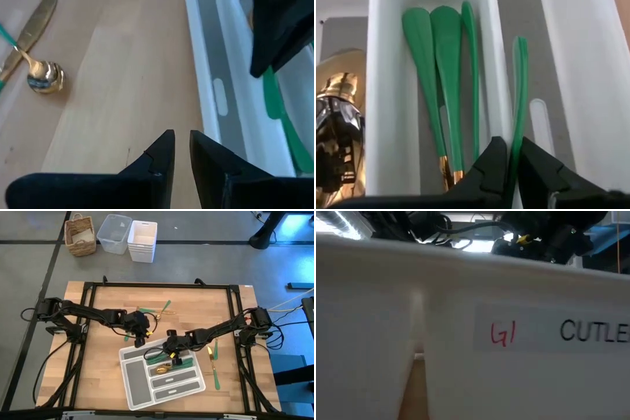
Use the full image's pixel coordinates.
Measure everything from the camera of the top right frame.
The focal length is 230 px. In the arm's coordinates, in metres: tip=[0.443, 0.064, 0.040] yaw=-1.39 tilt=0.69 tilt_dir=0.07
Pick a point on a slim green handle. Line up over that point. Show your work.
Slim green handle: pixel (515, 145)
Spot straight below the gripper: (500, 159)
Offset right in the image ≈ 0.000 m
Offset up in the image ≈ 0.000 m
Image right, in the arm's axes = (cos(yaw), sin(yaw)) = (cos(-1.39), sin(-1.39)) = (0.180, -0.984)
Image up, in the arm's axes = (-sin(yaw), cos(yaw)) = (0.984, 0.180)
Move = offset right * image right + offset up * image up = 0.000 * (0.180, -0.984) + 0.000 * (0.984, 0.180) = (0.000, 0.000) m
New position = tip + move = (0.443, 0.064) + (0.000, 0.000) = (0.443, 0.064) m
Distance to move = sqrt(0.000^2 + 0.000^2) = 0.000 m
Lined up before the move (within 0.02 m)? 0.000 < 0.02, so yes
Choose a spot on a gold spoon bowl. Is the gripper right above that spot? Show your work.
Gold spoon bowl: pixel (327, 132)
Spot straight below the gripper: (500, 159)
Offset right in the image ≈ -0.091 m
Offset up in the image ≈ 0.009 m
Image right, in the arm's axes = (cos(yaw), sin(yaw)) = (cos(-1.39), sin(-1.39)) = (0.180, -0.984)
Image up, in the arm's axes = (-sin(yaw), cos(yaw)) = (0.984, 0.180)
Move = offset right * image right + offset up * image up = -0.091 * (0.180, -0.984) + 0.009 * (0.984, 0.180) = (-0.008, 0.091) m
New position = tip + move = (0.443, 0.064) + (-0.008, 0.091) = (0.435, 0.155) m
Distance to move = sqrt((-0.008)^2 + 0.091^2) = 0.091 m
Lined up (within 0.02 m)? 0.091 >= 0.02, so no
